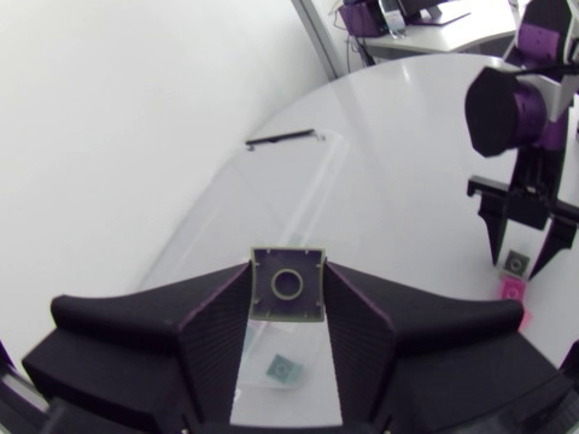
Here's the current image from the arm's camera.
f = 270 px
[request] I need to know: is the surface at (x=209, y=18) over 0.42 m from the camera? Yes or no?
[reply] Yes.
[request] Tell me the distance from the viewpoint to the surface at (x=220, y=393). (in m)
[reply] 0.066 m.
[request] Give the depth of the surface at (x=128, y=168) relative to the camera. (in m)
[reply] 0.543 m.
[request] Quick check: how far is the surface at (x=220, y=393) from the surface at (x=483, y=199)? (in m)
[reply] 0.291 m.
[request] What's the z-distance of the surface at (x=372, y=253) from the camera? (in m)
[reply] 0.370 m.
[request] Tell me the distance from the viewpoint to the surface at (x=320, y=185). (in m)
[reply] 0.239 m.
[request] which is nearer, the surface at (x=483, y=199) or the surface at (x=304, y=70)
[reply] The surface at (x=483, y=199).
